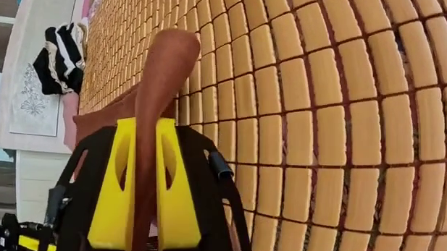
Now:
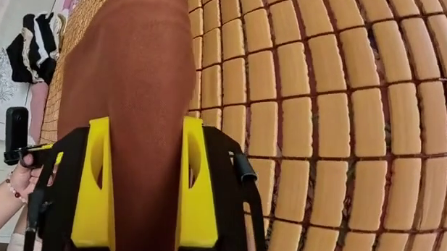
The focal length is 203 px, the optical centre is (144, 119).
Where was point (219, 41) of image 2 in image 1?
[249, 49]
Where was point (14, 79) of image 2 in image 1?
[44, 92]
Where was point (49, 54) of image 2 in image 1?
[75, 64]
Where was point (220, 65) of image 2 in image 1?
[252, 74]
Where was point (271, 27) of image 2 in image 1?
[300, 33]
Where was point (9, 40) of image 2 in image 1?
[34, 54]
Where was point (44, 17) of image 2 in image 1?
[65, 29]
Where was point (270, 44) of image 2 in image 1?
[301, 51]
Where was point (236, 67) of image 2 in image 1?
[269, 76]
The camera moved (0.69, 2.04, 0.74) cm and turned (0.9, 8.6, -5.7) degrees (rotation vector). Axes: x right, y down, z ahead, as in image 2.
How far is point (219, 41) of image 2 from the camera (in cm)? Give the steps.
In image 1: (249, 49)
Lens distortion: too large to triangulate
Depth ≈ 18.9 cm
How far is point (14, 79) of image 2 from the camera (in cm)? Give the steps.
In image 1: (44, 92)
Lens distortion: too large to triangulate
Depth ≈ 107.8 cm
